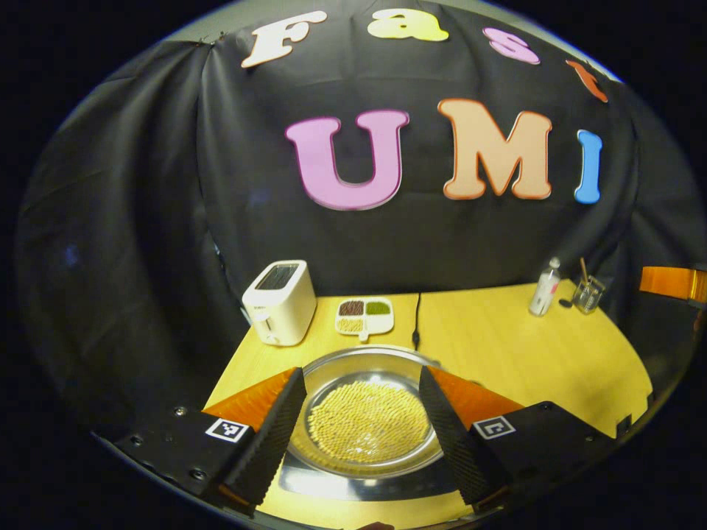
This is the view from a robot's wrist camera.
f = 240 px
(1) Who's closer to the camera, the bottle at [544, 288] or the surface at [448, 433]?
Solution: the surface at [448, 433]
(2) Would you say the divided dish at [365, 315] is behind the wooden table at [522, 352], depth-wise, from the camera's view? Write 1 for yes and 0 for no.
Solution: 1
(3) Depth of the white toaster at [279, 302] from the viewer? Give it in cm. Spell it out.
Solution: forty-nine centimetres
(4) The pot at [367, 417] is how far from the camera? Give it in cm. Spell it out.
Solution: thirty-one centimetres
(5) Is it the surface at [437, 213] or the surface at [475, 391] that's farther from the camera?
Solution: the surface at [437, 213]
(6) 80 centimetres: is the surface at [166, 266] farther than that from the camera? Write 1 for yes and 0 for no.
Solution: 0
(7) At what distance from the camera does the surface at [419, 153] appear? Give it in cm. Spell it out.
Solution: forty-nine centimetres
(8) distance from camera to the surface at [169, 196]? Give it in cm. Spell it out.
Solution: fifty-two centimetres
